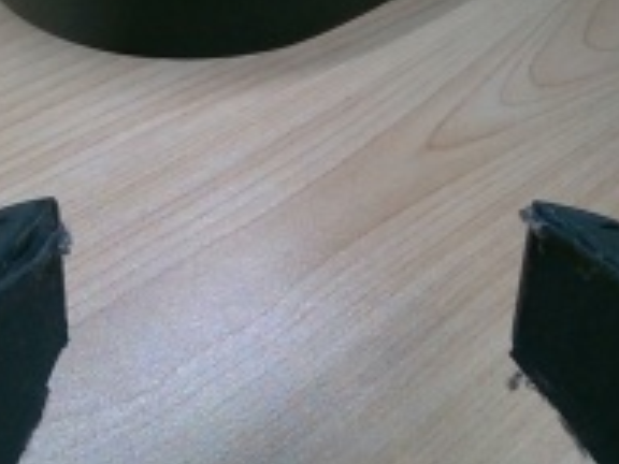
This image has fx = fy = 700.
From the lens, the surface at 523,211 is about 179mm away.
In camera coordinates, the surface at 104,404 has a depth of 135mm.
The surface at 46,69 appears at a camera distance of 194mm.
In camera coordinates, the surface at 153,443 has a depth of 132mm.
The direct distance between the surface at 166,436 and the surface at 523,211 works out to 102mm.
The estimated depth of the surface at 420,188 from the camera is 181mm.
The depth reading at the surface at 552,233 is 93mm.
